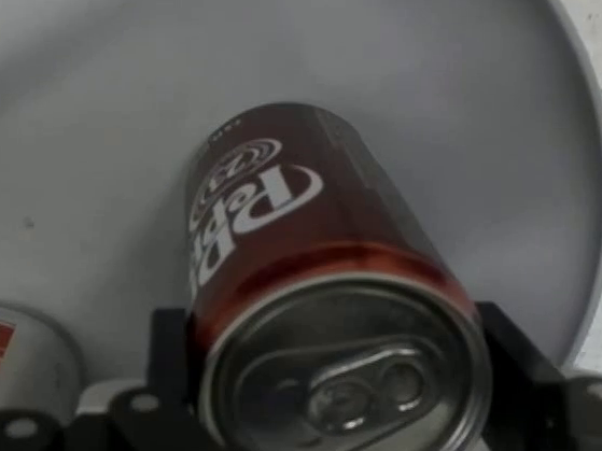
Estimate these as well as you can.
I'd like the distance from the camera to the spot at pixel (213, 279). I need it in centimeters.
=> Around 15.8 cm
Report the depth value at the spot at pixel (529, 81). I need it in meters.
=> Around 0.229 m
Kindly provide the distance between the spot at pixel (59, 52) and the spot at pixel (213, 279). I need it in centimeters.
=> Around 9.8 cm
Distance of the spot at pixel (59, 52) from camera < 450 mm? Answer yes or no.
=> Yes
